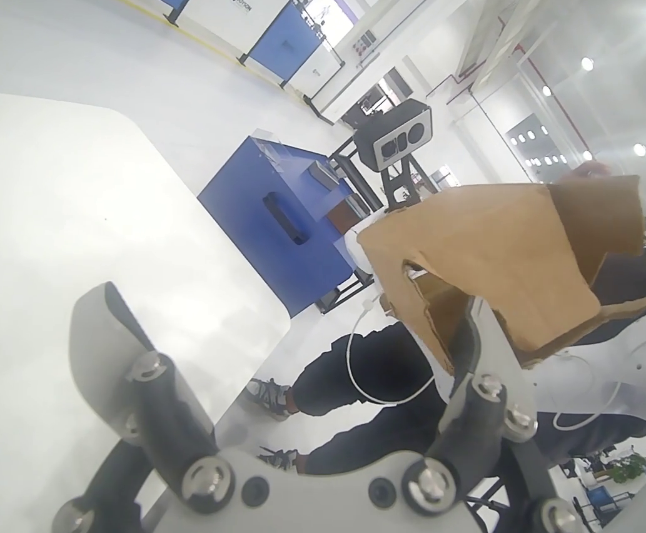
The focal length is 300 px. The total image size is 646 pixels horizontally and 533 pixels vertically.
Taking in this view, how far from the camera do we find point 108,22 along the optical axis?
2.280 meters

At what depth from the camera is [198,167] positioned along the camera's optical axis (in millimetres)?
2086

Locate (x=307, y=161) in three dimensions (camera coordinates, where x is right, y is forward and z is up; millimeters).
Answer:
(-52, 1047, 358)

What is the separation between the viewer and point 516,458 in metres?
0.071

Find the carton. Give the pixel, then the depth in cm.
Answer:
[483, 249], 12.6 cm

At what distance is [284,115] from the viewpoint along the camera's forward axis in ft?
15.230

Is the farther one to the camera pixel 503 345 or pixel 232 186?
pixel 232 186

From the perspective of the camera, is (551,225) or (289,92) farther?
(289,92)

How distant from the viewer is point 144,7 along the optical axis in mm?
2937

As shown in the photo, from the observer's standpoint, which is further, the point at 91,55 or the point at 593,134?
the point at 593,134

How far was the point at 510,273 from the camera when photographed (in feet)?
0.391

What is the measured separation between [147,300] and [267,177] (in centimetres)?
40.5

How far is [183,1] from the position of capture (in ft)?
10.228

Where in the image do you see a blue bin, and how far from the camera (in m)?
[264,204], 0.709 m

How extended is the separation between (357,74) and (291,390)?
246.94 inches

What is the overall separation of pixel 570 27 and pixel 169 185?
727.6cm

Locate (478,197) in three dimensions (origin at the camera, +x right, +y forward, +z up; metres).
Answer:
(0.081, 0.156, 0.036)

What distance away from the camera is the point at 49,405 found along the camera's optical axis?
272 mm

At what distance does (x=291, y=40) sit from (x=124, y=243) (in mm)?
5315
